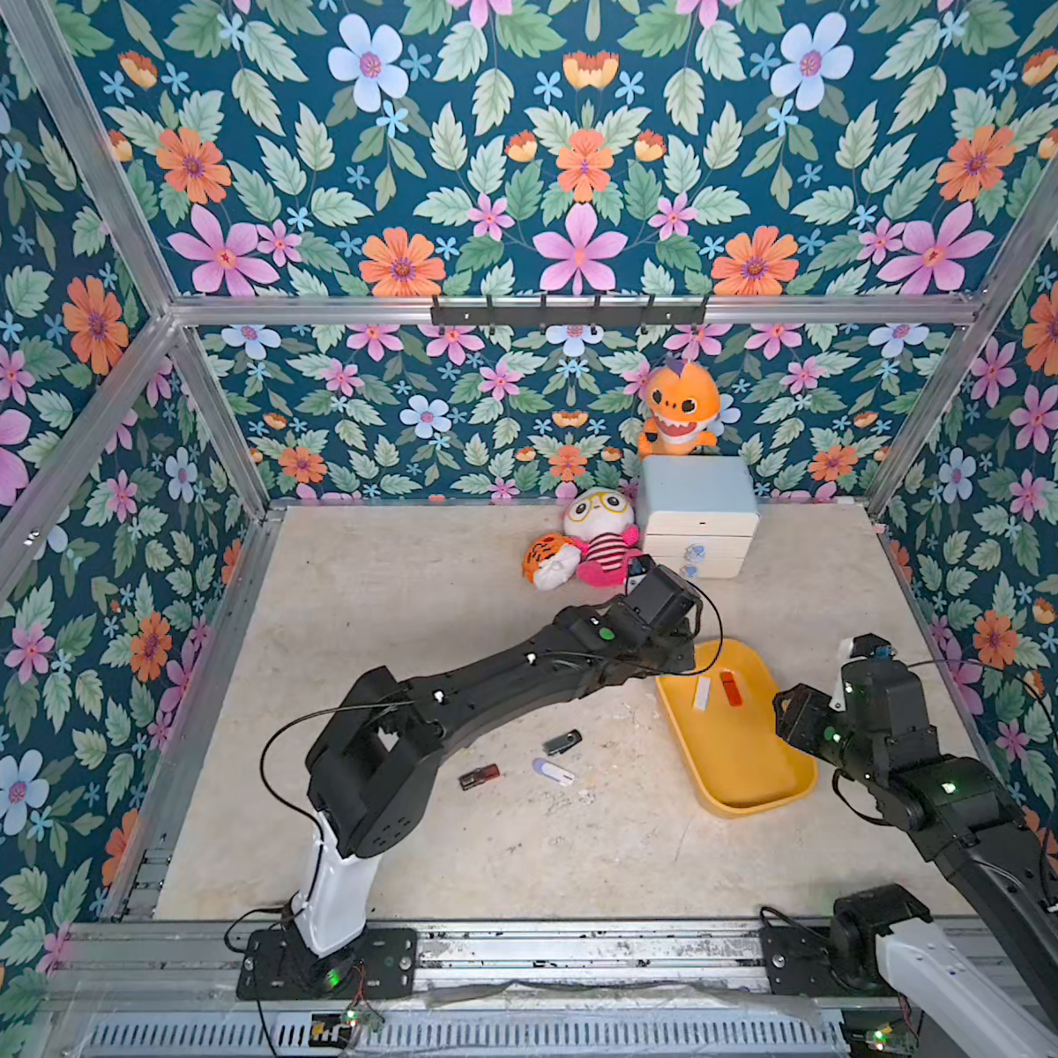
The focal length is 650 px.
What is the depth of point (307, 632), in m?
1.052
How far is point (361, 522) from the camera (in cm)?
122.3
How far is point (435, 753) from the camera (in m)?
0.474
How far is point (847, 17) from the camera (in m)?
0.701
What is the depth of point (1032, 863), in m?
0.487
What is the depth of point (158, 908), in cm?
80.8
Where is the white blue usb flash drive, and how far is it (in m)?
(547, 770), 0.897 m
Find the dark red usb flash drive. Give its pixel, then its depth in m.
(476, 778), 0.891 m
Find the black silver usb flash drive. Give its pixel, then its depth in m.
(560, 745), 0.921 m
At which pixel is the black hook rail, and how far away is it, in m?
(441, 316), 0.939 m
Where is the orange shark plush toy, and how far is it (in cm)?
(681, 406), 98.5 cm
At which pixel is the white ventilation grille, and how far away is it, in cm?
(93, 1035), 71.3 cm
